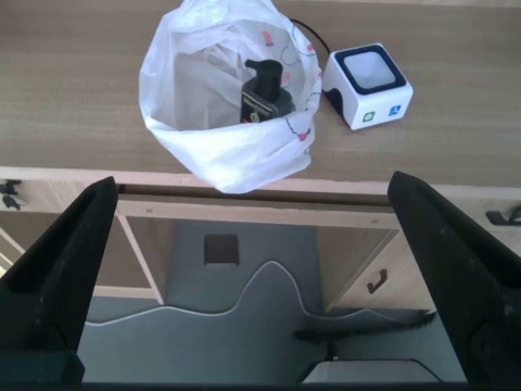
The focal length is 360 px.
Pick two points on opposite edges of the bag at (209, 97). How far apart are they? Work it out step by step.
True size ≈ 24.1 cm
Opposite edges: (139, 97), (320, 97)
Size in pixels = 320 - 139 = 181 px
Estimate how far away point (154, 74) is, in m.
0.49
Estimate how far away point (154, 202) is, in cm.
59.3
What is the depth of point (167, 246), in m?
1.12
